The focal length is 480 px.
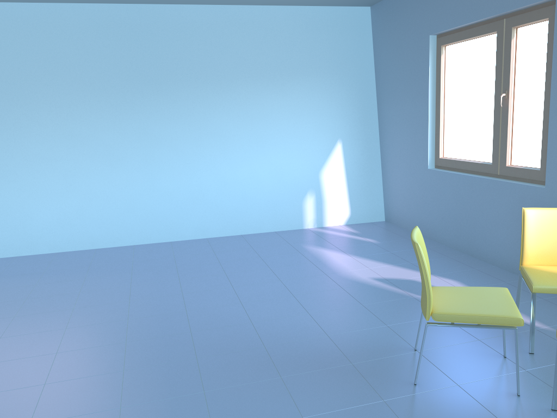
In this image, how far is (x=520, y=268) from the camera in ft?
9.37

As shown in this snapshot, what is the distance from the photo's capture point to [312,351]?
2691 mm

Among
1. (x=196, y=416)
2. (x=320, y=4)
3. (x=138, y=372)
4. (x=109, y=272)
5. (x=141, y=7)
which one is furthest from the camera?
(x=320, y=4)

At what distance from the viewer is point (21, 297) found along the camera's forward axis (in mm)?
3771

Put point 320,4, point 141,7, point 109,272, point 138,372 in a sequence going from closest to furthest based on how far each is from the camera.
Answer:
point 138,372 < point 109,272 < point 141,7 < point 320,4

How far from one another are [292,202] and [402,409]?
139 inches

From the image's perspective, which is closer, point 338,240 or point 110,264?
point 110,264

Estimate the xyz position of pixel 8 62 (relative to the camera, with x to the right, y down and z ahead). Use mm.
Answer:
(-2632, -1429, 4701)

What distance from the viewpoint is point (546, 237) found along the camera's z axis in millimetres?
2795

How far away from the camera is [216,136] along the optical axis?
524 cm

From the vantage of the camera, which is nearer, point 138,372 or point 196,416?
point 196,416

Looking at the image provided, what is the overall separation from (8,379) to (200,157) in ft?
10.1

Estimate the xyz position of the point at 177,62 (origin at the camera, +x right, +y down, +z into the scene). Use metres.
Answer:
(-1.07, -1.55, 5.11)

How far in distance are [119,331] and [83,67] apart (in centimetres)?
300

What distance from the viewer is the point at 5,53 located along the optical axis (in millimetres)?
4694

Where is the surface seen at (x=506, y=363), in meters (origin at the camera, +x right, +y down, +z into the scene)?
(1.16, 0.79, 2.47)

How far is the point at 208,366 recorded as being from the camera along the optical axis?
2.58 metres

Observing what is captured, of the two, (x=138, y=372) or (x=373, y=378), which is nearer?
(x=373, y=378)

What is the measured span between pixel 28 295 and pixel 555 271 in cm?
371

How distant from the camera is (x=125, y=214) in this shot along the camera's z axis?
16.9ft

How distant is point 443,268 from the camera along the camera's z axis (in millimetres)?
3975

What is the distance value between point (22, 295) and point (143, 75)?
248 cm

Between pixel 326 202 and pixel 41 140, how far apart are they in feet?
10.1
